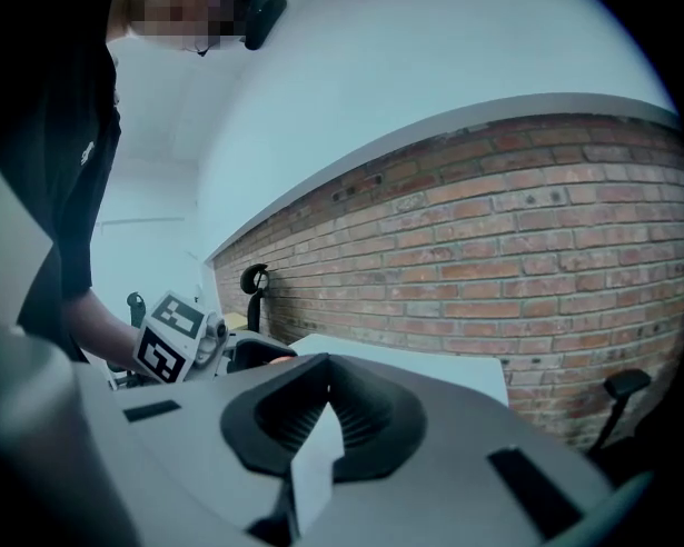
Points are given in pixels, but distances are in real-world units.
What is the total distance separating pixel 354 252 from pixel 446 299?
366 mm

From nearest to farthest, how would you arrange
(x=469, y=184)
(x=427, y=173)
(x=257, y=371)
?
1. (x=257, y=371)
2. (x=469, y=184)
3. (x=427, y=173)

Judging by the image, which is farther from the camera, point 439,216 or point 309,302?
point 309,302

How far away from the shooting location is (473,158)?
14.32 inches

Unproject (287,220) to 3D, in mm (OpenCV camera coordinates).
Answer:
(-299, -291, 876)

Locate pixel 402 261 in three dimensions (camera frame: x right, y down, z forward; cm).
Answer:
(20.0, -3.9, 54.1)

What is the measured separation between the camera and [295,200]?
82.0 centimetres

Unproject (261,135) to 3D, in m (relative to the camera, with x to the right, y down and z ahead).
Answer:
(-0.447, -0.777, 0.731)

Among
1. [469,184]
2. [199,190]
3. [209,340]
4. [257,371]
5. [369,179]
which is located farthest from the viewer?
[199,190]

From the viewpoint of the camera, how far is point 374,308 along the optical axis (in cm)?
62.0

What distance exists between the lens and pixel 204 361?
0.139 m

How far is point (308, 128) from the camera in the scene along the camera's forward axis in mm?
533

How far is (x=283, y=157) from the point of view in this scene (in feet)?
2.098

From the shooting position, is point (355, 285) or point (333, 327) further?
point (333, 327)

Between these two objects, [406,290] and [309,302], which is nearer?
[406,290]

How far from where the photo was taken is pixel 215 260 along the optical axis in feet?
6.330

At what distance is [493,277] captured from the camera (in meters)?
0.380

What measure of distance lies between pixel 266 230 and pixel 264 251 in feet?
0.471

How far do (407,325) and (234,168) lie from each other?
1451 mm

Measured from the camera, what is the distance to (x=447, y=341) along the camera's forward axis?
468 millimetres

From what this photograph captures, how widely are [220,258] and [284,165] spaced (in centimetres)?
163.7

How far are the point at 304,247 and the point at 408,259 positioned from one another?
1.651 feet

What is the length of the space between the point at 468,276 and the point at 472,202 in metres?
0.213
